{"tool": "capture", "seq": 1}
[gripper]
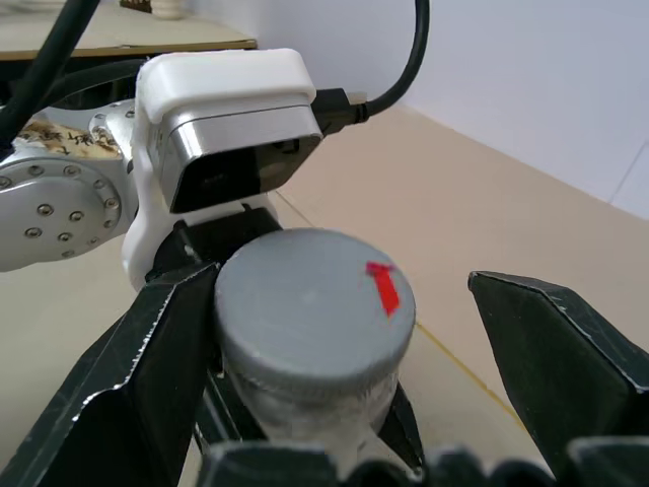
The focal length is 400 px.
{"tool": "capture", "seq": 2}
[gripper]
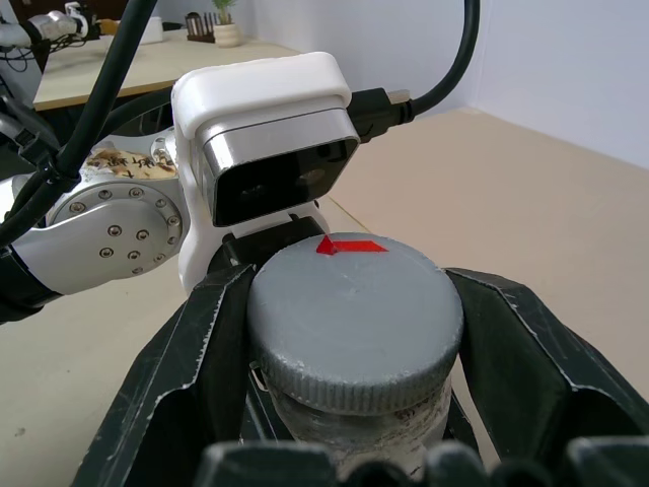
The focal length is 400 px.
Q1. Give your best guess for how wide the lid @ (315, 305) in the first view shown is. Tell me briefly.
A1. Close to 4.5 centimeters.

